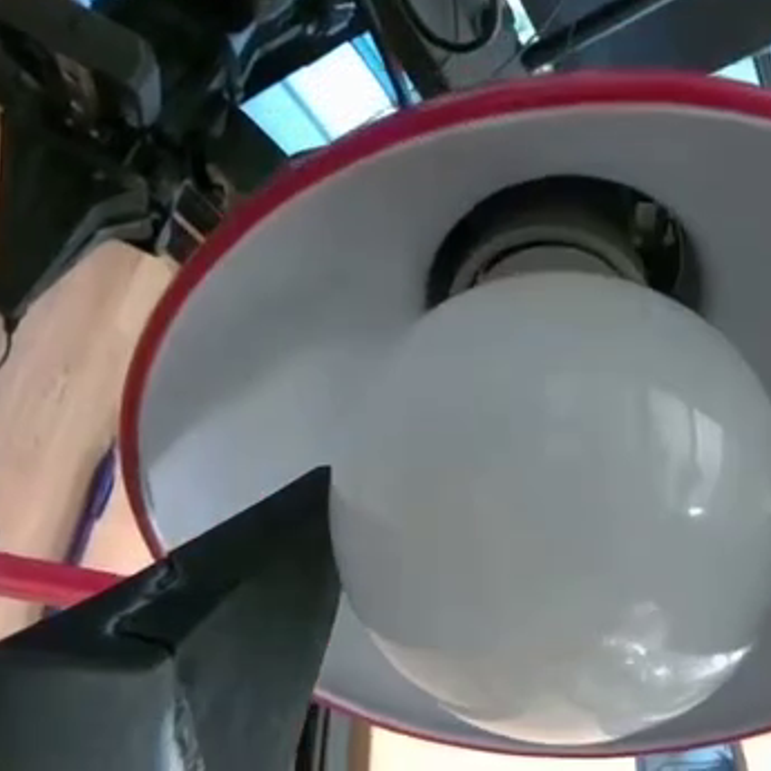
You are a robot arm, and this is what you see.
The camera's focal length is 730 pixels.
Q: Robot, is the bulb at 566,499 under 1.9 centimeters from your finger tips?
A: No
